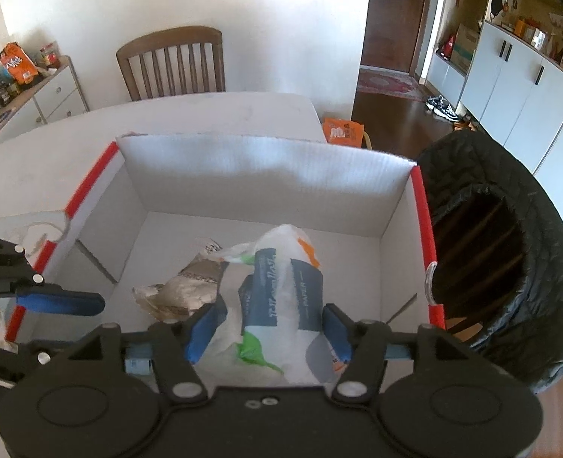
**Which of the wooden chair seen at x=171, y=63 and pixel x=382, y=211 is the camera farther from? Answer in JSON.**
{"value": "wooden chair seen at x=171, y=63"}

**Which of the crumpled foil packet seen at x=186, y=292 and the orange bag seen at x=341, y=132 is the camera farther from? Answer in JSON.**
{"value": "orange bag"}

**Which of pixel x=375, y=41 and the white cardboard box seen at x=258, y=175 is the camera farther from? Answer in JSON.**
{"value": "pixel x=375, y=41"}

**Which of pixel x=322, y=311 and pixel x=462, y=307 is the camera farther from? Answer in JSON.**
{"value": "pixel x=462, y=307"}

